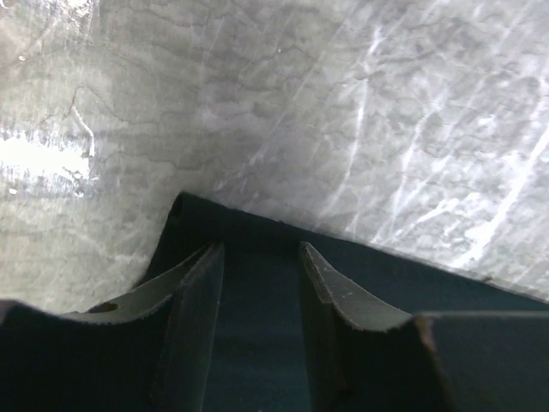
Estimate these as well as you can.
**Question:** What's the z-distance of the surface at [61, 300] from the camera?
**Answer:** Close to 14.2 cm.

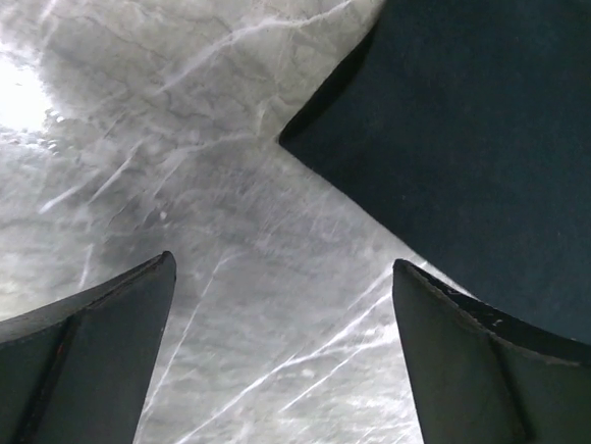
**Question:** What's the z-distance of the surface at [453, 282] from the camera?
**Answer:** Close to 21.2 cm.

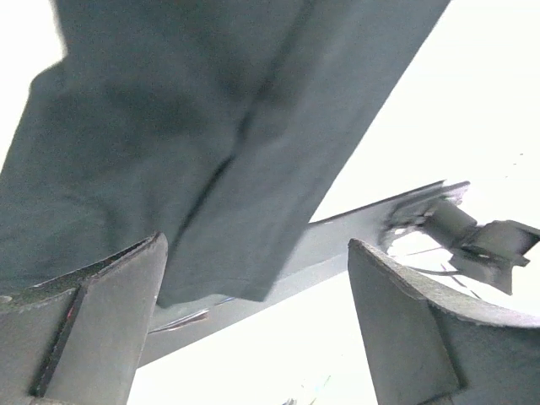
**Question:** What's the z-distance of the surface at [365, 123] from the camera?
**Answer:** Close to 29.2 cm.

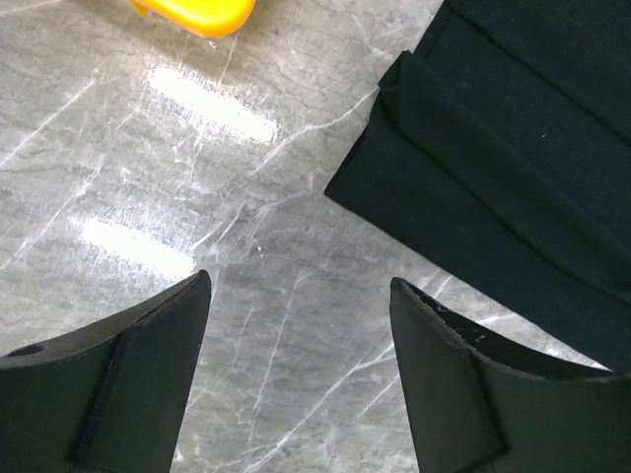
**Question:** What's the z-distance of the surface at [297, 112] from the camera?
**Answer:** Close to 22.1 cm.

